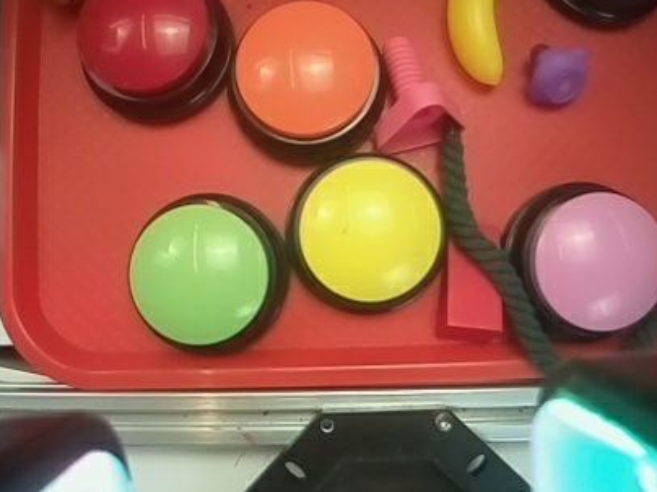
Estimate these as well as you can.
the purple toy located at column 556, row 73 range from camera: 0.280 m.
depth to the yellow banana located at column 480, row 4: 0.286 m.
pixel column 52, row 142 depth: 0.302 m.
